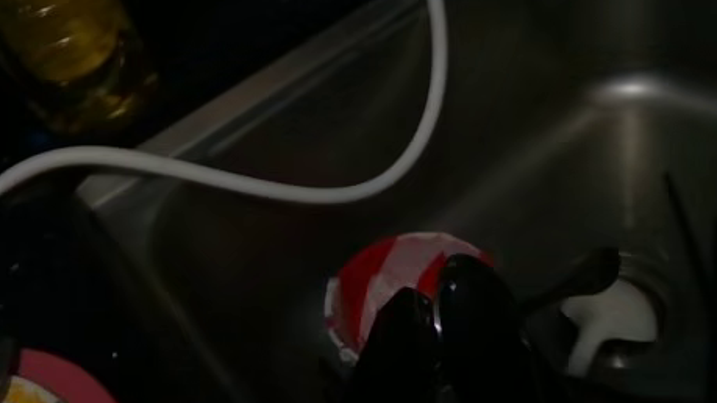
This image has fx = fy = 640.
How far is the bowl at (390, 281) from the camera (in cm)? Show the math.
True size ≈ 12.2 cm
Endpoints: (326, 327), (454, 238)
Size in the image = √((454 − 326)² + (327 − 238)²) = 156 px
Distance = focal length × true size ÷ size in the image = 640 × 12.2 ÷ 156 = 50.1 cm
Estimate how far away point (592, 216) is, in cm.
56.1
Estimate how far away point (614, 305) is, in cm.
48.9
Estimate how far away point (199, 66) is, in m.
0.447
